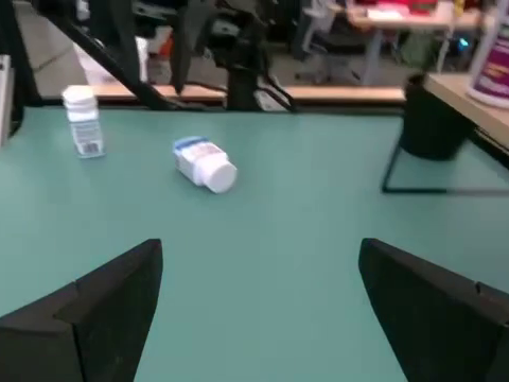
Along the camera's viewing axis, the white cap at (217, 170) is 39.5cm out.
From the image, the width of the white cap at (217, 170) is estimated at 4.5cm.
